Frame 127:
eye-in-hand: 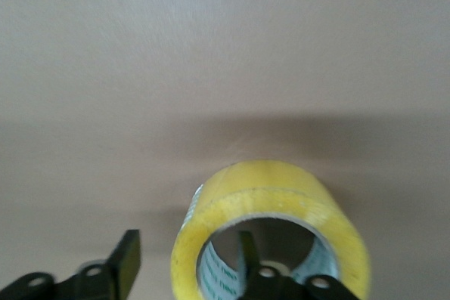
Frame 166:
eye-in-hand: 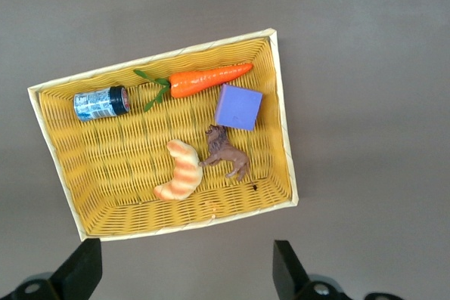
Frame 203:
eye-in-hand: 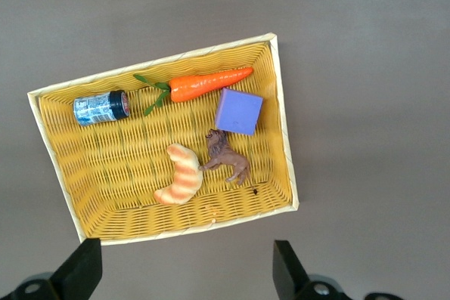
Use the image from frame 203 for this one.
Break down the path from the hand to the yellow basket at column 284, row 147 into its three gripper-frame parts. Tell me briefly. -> Approximately 13 centimeters right, 1 centimeter up and 31 centimeters forward.
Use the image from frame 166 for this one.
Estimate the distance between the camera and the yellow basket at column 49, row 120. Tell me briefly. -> Depth: 47 centimeters.
